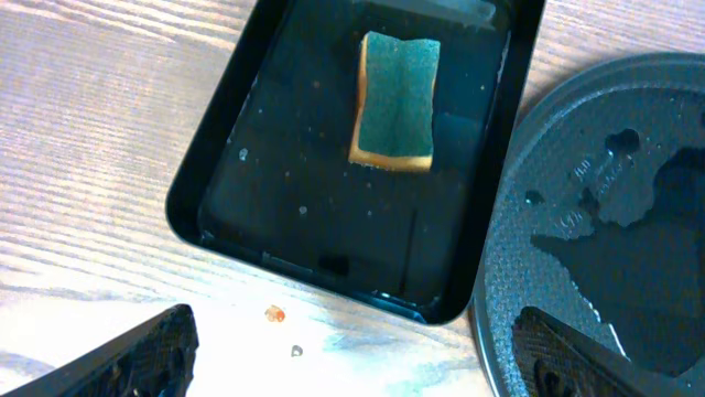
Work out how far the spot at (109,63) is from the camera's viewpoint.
The range from the camera to the spot at (109,63) is 26 cm.
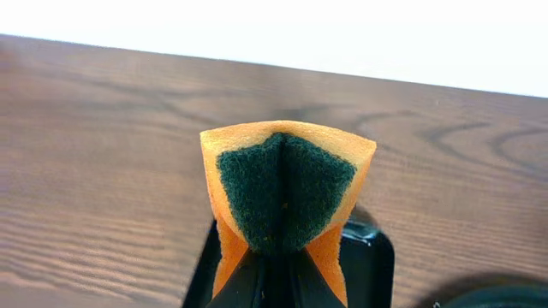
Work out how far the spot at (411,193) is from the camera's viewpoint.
The range from the camera to the spot at (411,193) is 35 cm.
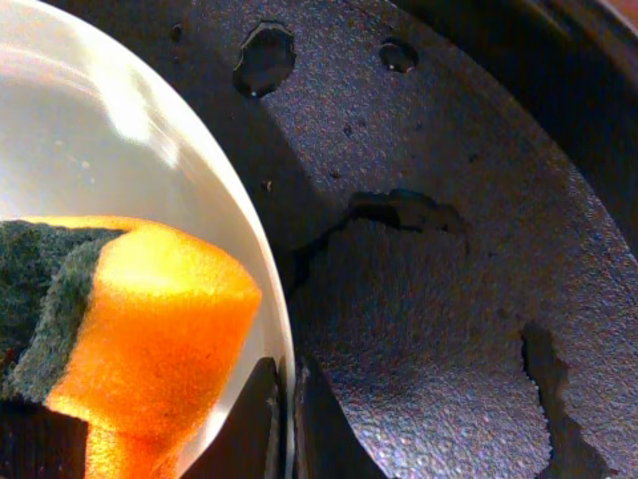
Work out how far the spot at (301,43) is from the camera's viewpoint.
The range from the camera to the spot at (301,43) is 11 cm.
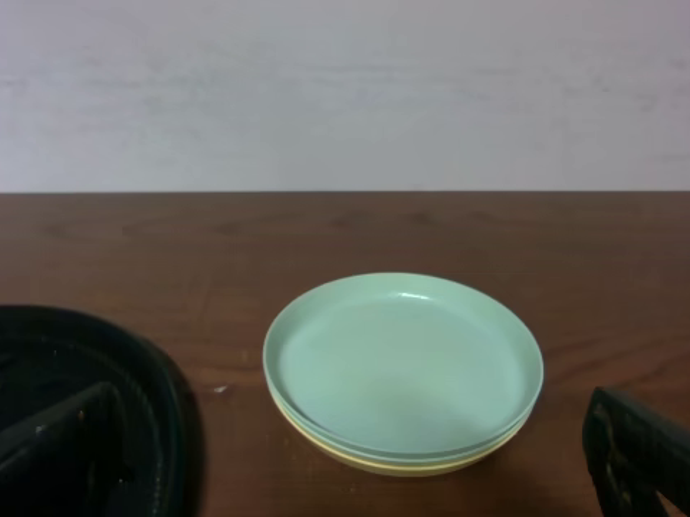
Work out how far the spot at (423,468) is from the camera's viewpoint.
The range from the camera to the spot at (423,468) is 25 cm.
